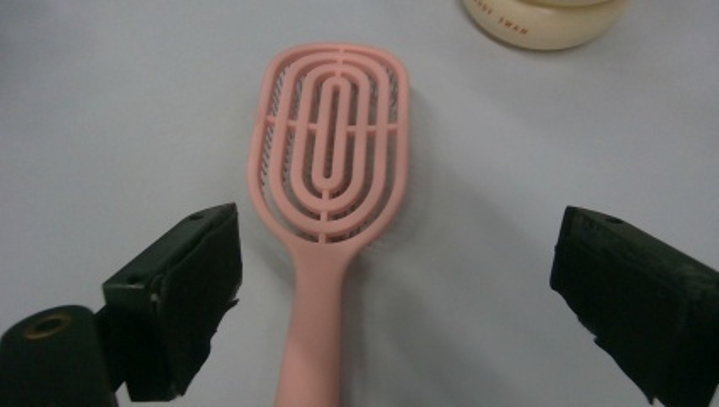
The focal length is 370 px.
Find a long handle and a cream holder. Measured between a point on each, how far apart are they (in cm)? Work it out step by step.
Long handle: at (307, 387), depth ≈ 13.7 cm
Cream holder: at (533, 24), depth ≈ 20.7 cm
Offset in the image plane ≈ 20.6 cm
Depth offset = 20.7 - 13.7 = 7.0 cm
Straight-line distance = sqrt(offset in the image plane^2 + depth offset^2) = sqrt(20.6^2 + 7.0^2) = 21.8 cm
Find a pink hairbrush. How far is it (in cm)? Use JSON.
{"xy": [331, 138], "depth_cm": 17.8}
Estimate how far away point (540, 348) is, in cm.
17.2
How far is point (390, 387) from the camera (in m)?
0.166
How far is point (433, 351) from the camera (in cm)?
17.1
